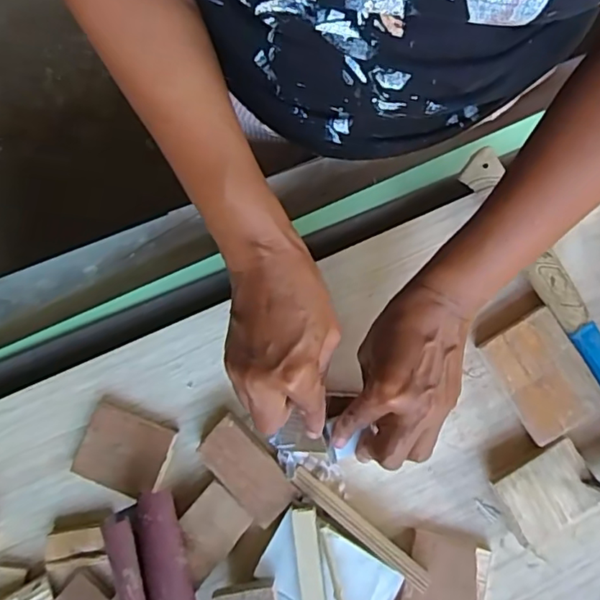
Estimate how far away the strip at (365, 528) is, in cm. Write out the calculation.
Edges: (294, 472), (428, 586)
Real span: about 12.3 cm
Span in pixels = sqrt((428 - 294)^2 + (586 - 472)^2) = 176 px
Focal length: about 560 px
Distance from the camera = focal length * real span / span in pixels = 560 * 12.3 / 176 = 39.1 cm
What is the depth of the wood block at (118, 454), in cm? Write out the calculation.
Edges: (84, 431), (167, 468)
Real span: about 6.7 cm
Span in pixels = sqrt((167 - 84)^2 + (468 - 431)^2) = 91 px
Distance from the camera = focal length * real span / span in pixels = 560 * 6.7 / 91 = 41.2 cm
